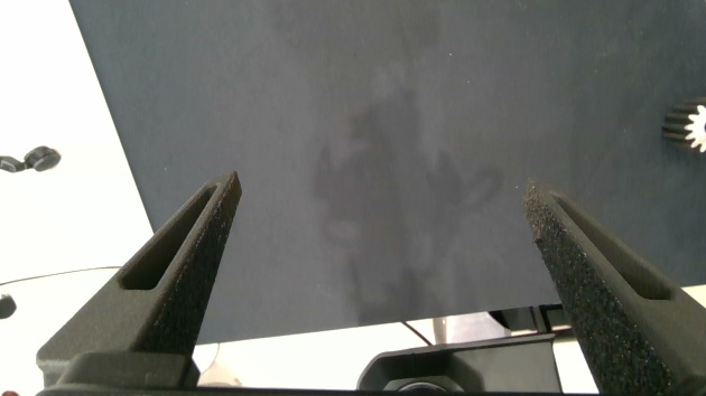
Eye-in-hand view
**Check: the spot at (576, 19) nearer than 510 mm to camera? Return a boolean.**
True

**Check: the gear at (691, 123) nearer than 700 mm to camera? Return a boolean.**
True

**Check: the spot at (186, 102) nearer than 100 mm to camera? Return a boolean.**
False

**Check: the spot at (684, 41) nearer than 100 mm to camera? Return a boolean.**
False

